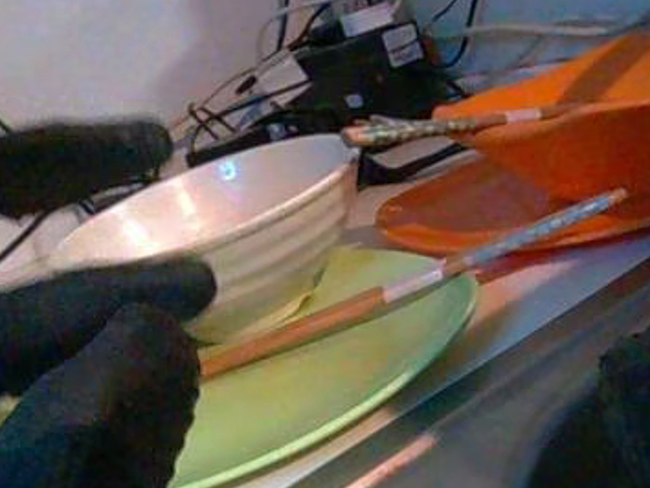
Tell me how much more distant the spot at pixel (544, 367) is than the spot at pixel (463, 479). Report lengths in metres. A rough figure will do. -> 0.04 metres
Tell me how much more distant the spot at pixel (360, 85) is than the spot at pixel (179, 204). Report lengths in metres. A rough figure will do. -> 0.27 metres
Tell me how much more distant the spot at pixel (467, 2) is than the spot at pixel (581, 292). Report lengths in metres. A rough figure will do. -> 0.39 metres
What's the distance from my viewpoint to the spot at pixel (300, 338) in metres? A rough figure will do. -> 0.31 metres
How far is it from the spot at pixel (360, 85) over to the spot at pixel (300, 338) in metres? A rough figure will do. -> 0.43 metres
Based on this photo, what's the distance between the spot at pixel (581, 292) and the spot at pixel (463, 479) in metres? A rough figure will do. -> 0.12 metres
